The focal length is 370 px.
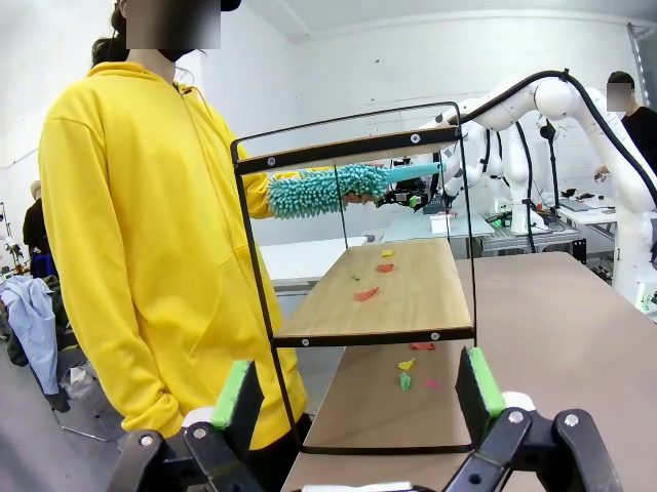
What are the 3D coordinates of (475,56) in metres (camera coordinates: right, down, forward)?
(1.325, -1.979, 2.961)

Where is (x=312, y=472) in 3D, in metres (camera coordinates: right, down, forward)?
(-0.027, 0.234, 0.374)

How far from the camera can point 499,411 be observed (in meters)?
0.100

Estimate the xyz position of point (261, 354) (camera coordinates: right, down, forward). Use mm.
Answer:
(-107, 127, 513)

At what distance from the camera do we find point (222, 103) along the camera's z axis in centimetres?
199.5

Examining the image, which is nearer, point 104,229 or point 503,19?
point 104,229

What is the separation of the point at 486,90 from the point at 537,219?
1.809 metres

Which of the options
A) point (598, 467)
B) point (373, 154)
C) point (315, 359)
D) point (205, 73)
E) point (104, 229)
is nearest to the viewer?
point (598, 467)

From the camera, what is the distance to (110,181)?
370 mm

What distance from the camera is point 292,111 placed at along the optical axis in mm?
3180

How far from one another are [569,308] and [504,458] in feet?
2.312

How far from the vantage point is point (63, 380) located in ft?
3.920

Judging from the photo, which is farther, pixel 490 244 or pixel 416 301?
pixel 490 244

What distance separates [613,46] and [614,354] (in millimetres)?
4008

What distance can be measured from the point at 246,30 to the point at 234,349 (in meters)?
2.634

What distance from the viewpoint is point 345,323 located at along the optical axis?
37.8 centimetres

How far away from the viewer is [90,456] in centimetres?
137.1

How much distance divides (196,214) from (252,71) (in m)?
2.416

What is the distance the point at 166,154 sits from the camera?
41.1cm

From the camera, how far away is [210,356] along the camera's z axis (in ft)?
1.482

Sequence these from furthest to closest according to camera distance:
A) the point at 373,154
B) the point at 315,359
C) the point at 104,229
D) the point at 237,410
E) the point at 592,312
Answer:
the point at 315,359 → the point at 592,312 → the point at 104,229 → the point at 373,154 → the point at 237,410

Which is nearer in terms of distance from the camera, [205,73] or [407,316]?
[407,316]

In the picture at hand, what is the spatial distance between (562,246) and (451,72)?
2072 mm
